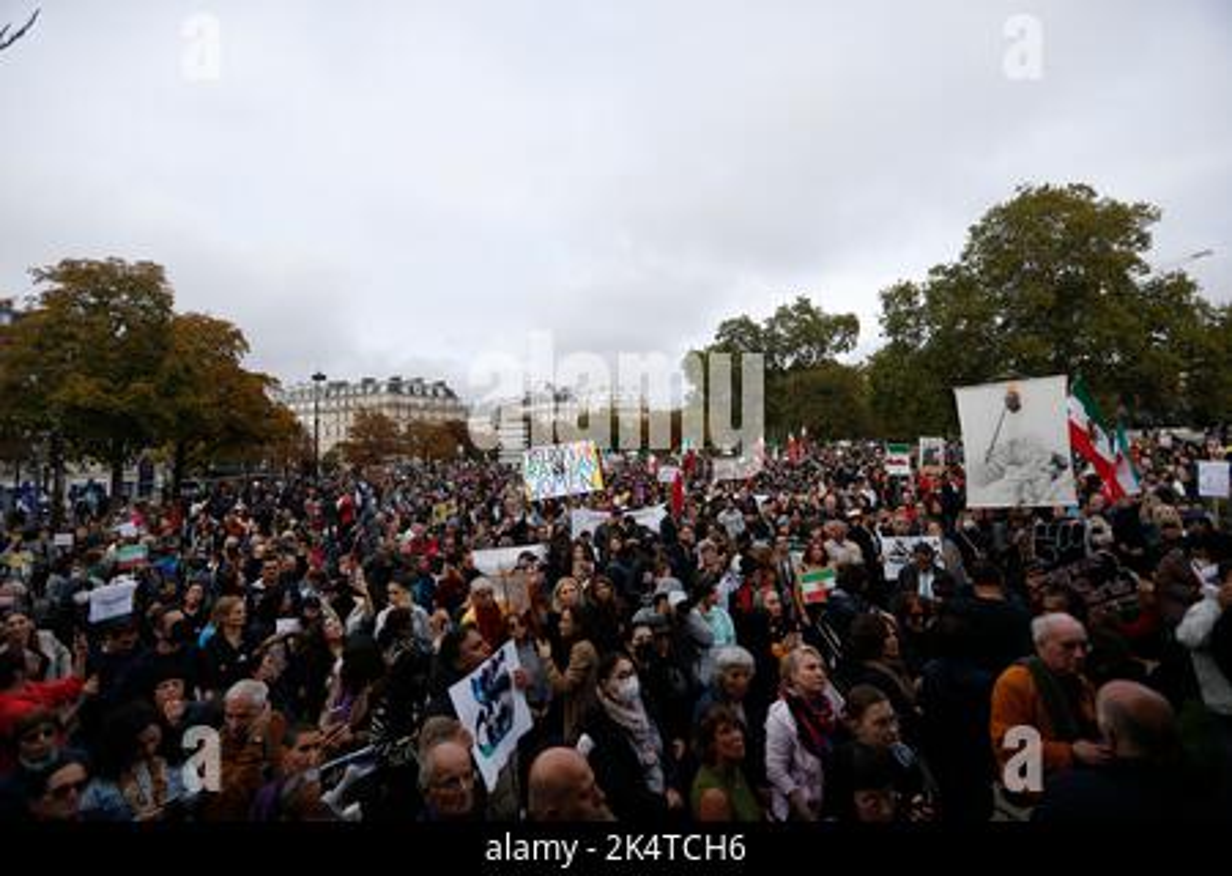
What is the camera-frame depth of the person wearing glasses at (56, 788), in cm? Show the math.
Edge pixels: (64, 755), (64, 822)
True size across the view: about 27.5 cm
Apparent size = 822 - 755 = 67 px
Focal length: about 720 px
Distance = focal length * true size / apparent size = 720 * 27.5 / 67 = 295.5 cm
